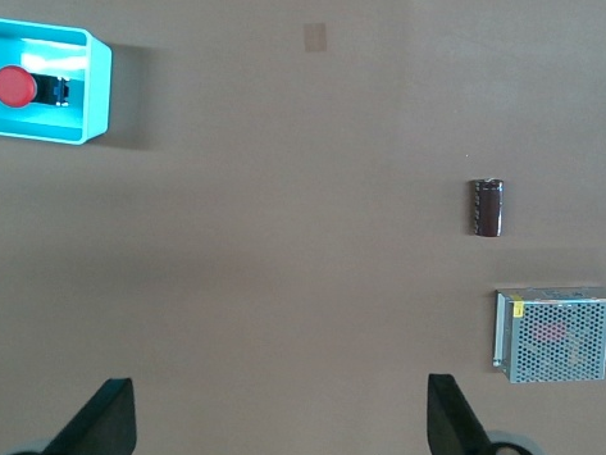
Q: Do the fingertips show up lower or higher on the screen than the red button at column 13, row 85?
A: In the frame, the fingertips appear lower than the red button at column 13, row 85.
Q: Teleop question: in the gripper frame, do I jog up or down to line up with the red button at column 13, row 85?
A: Shift up.
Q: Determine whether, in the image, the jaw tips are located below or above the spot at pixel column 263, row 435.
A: In the image, the jaw tips are above the spot at pixel column 263, row 435.
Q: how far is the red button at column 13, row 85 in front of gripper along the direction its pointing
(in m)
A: Around 0.311 m to go.
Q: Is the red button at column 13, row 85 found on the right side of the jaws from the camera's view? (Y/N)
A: N
